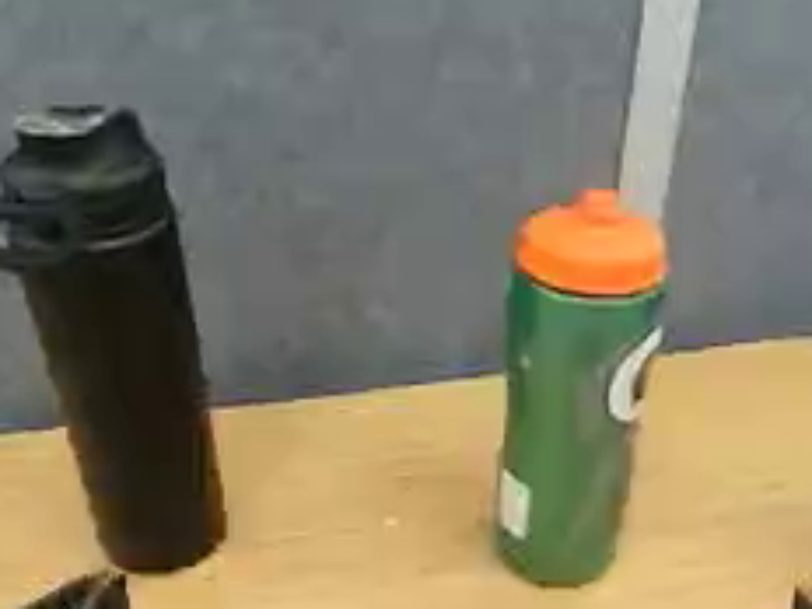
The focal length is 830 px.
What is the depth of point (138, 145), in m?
0.371
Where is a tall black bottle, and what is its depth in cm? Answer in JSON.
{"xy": [85, 211], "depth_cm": 35.2}
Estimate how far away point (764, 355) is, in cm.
70.1
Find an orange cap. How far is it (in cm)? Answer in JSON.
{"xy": [589, 246], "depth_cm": 37.4}
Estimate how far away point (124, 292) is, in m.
0.379
